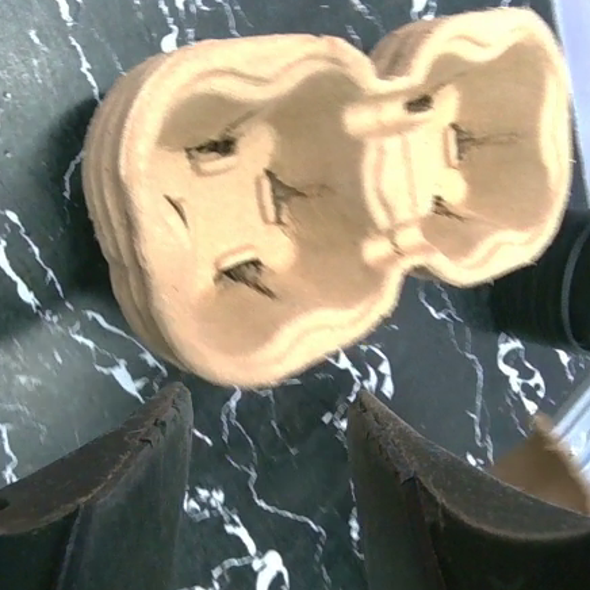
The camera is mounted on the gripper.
What's the distance to the brown pulp cup carrier at (309, 171) from the camera position, in centimetres? Digits only. Answer: 22.1
Can I get the width of the brown pulp cup carrier at (309, 171), in centimetres? Digits only. Answer: 10.2
